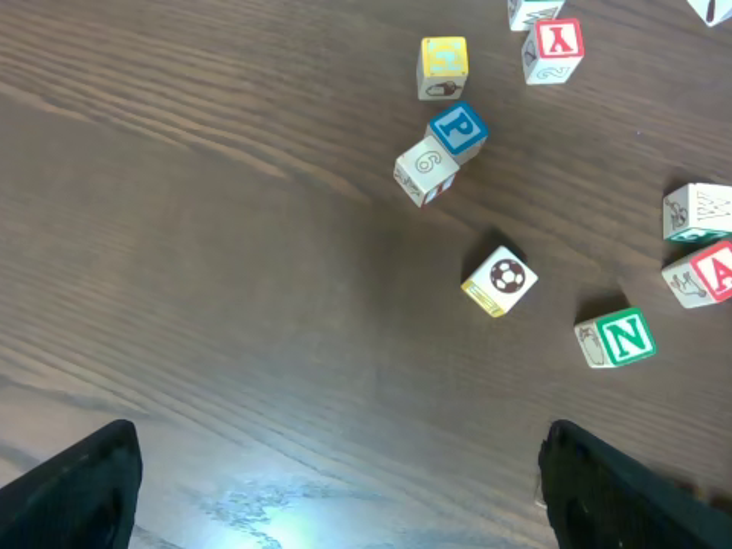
### If the left and right halves of the photo were swapped, would the shell-sided cube seen at (504, 279) end up in the right half?
no

### Reading the image line by line, starting at the top like a page of text, which of the blue-lettered cube seen at (459, 128) or the shell-sided cube seen at (504, 279) comes earlier?
the blue-lettered cube

### Suppose the left side of the image were blacked out. Would the shell-sided cube seen at (504, 279) be hidden?
no

### In a sideways sweep starting at the far left edge of the camera view, does the gripper line up with the blue-lettered cube seen at (459, 128) after or before its current spot?
after

